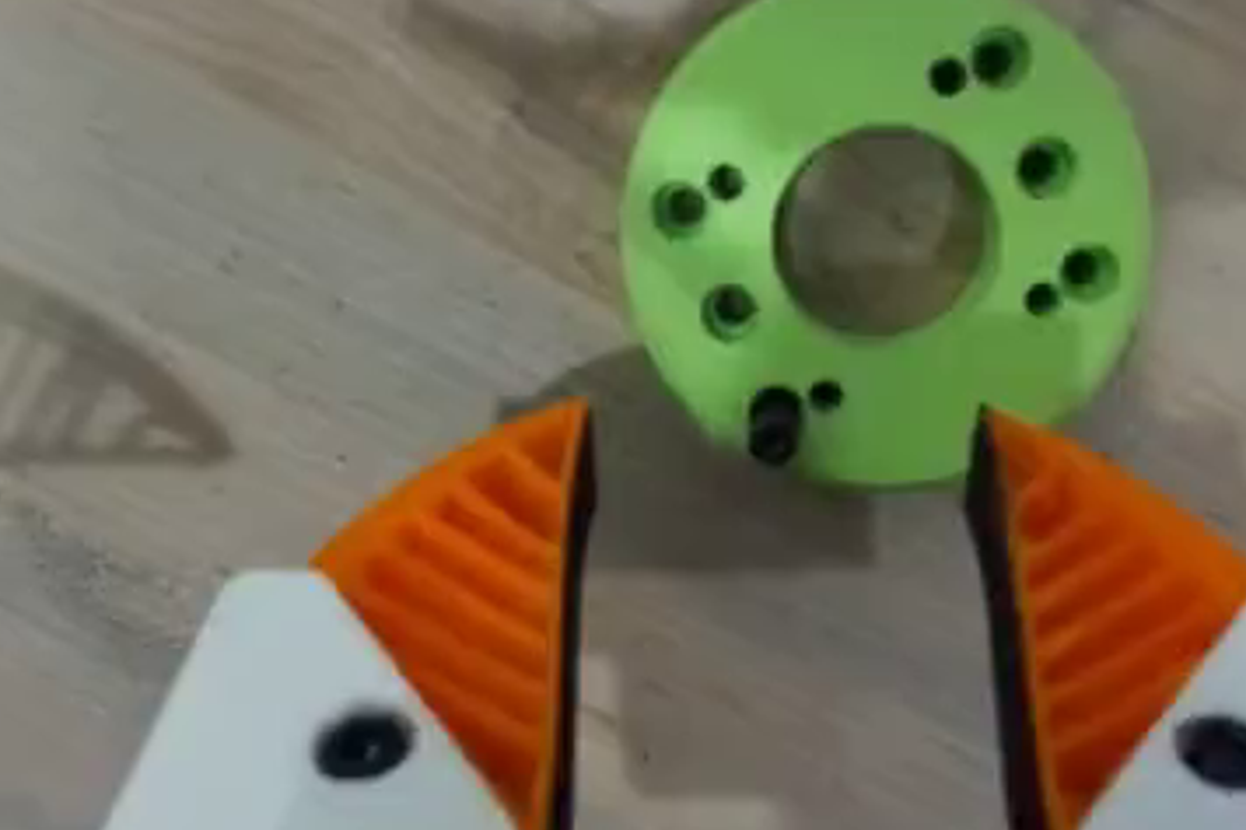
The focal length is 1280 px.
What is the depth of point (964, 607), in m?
0.250
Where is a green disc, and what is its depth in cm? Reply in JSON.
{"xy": [901, 47], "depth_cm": 21.1}
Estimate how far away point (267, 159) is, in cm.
23.6
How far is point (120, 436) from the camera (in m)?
0.248
